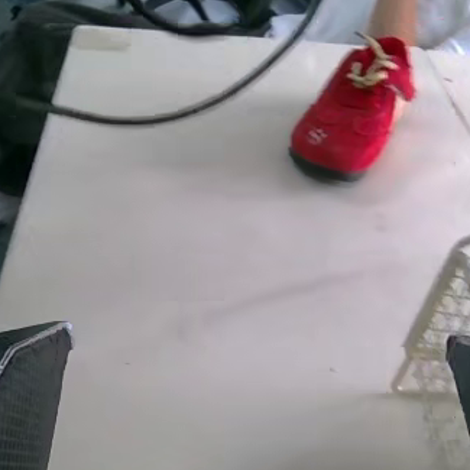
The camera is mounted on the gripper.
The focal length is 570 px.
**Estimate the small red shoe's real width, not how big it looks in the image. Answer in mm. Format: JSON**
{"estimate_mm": 63}

